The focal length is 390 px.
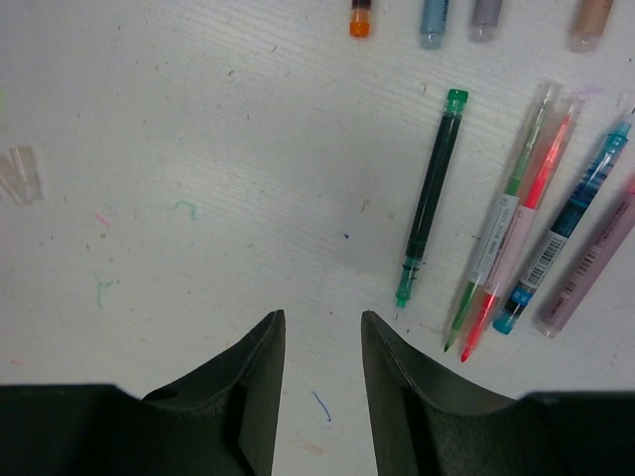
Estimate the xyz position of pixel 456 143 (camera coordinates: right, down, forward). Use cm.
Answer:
(6.6, -5.0, 19.4)

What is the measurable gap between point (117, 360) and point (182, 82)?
195 millimetres

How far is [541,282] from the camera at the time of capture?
196mm

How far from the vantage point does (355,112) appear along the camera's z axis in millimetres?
199

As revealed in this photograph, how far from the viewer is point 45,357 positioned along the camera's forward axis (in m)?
0.289

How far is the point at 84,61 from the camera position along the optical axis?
0.220 metres

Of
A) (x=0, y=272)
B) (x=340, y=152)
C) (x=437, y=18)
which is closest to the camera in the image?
(x=437, y=18)

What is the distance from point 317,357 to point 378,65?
0.169 metres

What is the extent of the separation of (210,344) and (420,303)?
0.137 metres

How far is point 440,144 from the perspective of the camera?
0.620 ft

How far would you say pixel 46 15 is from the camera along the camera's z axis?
0.218 metres

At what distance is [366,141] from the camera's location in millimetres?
202

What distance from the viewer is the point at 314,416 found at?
25.5cm

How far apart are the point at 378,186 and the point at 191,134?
4.29 inches

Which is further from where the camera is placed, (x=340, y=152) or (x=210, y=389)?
(x=340, y=152)

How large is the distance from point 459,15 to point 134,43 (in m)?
0.171

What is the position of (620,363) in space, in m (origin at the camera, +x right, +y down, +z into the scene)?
(0.158, 0.064, 0.207)

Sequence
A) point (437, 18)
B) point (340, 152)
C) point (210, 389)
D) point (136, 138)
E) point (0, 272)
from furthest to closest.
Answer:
point (0, 272) → point (136, 138) → point (340, 152) → point (437, 18) → point (210, 389)

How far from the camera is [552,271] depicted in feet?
0.659

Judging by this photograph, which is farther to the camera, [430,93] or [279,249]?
[279,249]

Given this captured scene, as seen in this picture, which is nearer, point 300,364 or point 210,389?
point 210,389

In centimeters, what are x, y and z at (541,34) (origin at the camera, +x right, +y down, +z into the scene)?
(9.8, -9.5, 17.5)

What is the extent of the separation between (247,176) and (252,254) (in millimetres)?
46
